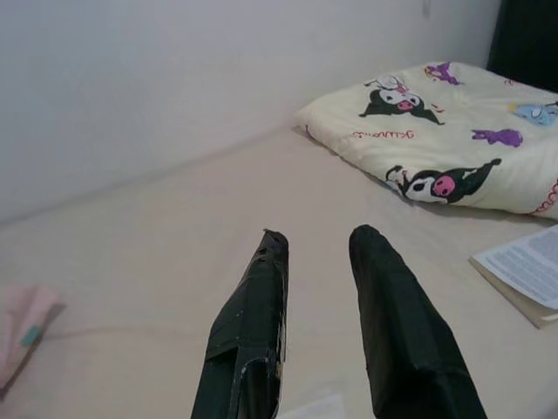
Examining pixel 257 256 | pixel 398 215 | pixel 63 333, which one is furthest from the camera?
pixel 398 215

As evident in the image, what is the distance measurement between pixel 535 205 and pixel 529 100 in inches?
19.45

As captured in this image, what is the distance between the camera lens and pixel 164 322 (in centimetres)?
59.5

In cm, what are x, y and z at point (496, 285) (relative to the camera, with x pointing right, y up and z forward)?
(34.4, -12.3, 57.5)

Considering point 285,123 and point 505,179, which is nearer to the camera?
point 505,179

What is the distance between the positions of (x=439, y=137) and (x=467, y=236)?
0.305 m

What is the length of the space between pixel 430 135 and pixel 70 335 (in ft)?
2.854

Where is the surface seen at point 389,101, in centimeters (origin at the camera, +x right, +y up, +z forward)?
(29.9, 30.7, 101.0)

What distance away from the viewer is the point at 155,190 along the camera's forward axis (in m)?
0.894

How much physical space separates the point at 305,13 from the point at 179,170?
0.542m

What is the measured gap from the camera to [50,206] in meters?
0.878

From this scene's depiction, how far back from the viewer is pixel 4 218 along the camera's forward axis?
846 millimetres

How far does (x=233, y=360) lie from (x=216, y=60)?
942 mm

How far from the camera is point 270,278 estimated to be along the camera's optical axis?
79mm

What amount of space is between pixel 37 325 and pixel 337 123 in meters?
0.774

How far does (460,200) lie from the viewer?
69.5 cm

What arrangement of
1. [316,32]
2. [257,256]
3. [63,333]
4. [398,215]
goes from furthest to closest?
[316,32] > [398,215] > [63,333] > [257,256]

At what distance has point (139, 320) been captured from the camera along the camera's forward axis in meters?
0.603

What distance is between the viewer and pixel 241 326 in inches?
2.63

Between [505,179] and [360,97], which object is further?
[360,97]

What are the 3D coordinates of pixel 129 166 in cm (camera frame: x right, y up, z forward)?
(-40.0, 11.3, 92.0)

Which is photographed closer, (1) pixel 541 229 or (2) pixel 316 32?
(1) pixel 541 229

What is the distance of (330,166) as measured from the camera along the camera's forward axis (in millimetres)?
899
